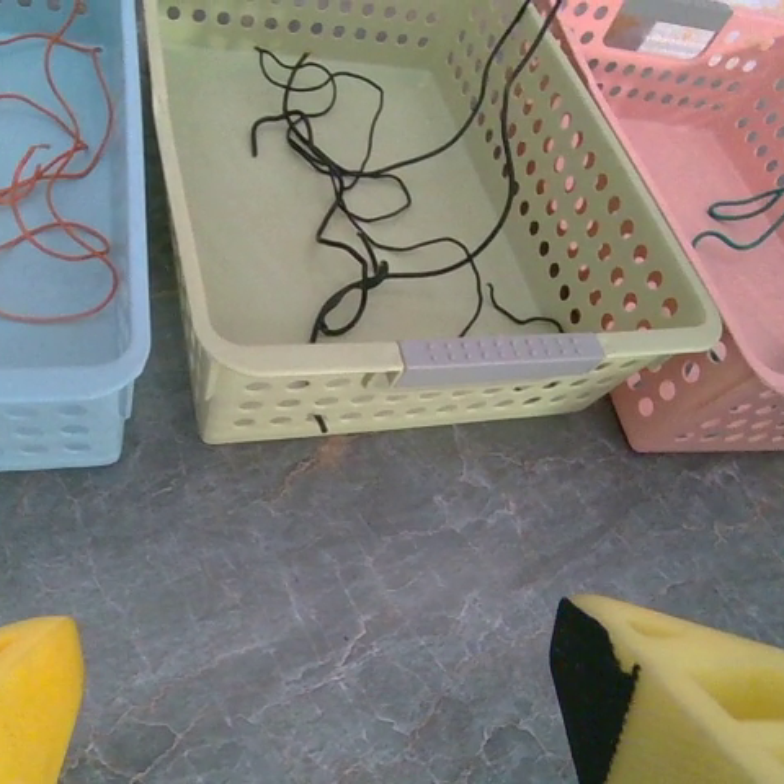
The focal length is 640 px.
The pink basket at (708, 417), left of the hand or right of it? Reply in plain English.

To line up with the pink basket at (708, 417), the gripper must shift right.

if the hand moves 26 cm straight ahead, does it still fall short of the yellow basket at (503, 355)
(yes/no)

No

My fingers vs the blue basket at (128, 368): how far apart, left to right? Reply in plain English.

For the fingers to line up with the blue basket at (128, 368), the hand should shift 2.1 in to the left.

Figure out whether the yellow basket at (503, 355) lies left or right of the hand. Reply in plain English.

Relative to the gripper, the yellow basket at (503, 355) is on the right.

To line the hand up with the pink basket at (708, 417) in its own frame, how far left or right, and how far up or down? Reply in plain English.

The alignment correction needed for the pink basket at (708, 417) in the gripper's own frame is 6.7 in to the right and 2.3 in down.

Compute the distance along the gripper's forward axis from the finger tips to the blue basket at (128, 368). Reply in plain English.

Along the tool axis, the blue basket at (128, 368) sits beyond the tool tip by 3.8 in.

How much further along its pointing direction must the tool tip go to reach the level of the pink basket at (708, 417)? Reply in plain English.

Measured along the approach axis, the fingertips are short of the pink basket at (708, 417) by 7.0 in.

